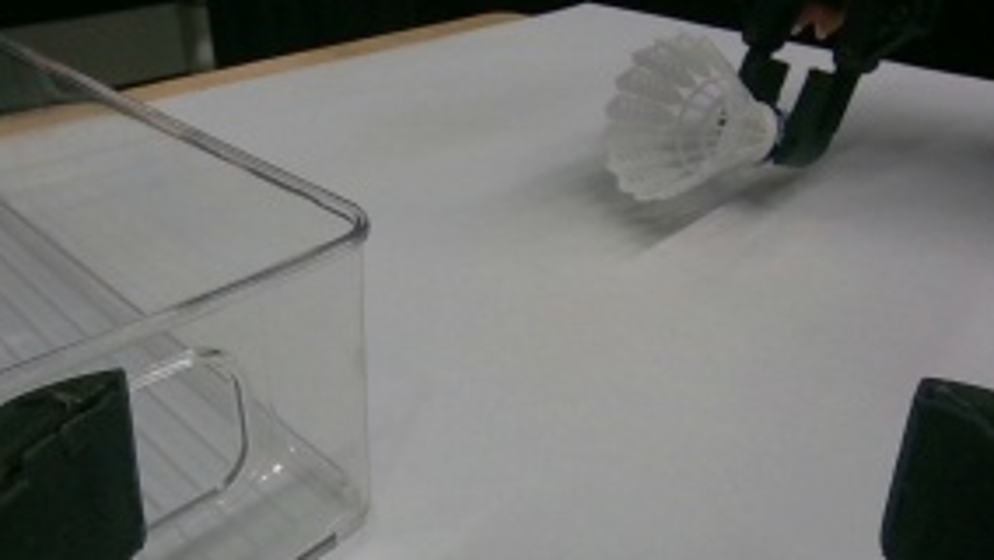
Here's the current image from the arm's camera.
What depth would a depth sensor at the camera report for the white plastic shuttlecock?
It's about 315 mm away.
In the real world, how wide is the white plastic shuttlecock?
Best guess: 57 mm.
